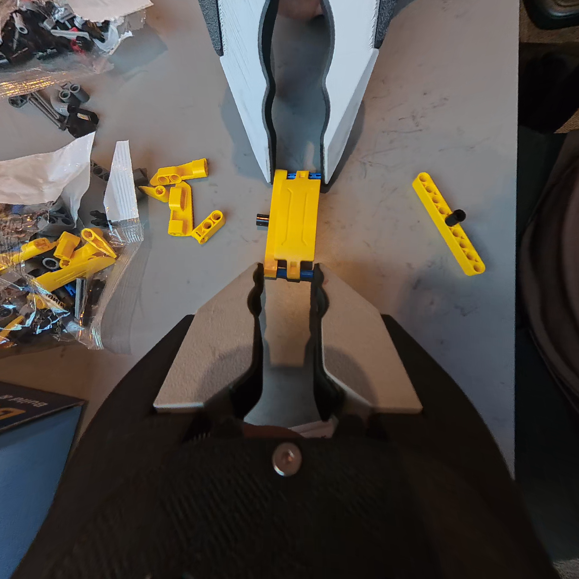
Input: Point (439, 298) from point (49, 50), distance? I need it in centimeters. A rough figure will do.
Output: 32 centimeters
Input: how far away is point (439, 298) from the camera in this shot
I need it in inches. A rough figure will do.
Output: 6 inches
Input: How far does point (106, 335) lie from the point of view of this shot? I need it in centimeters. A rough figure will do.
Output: 15 centimeters
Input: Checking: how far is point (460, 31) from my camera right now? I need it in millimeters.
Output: 178 millimeters
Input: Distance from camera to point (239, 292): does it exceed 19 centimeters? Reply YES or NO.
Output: NO
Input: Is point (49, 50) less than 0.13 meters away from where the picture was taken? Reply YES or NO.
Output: NO
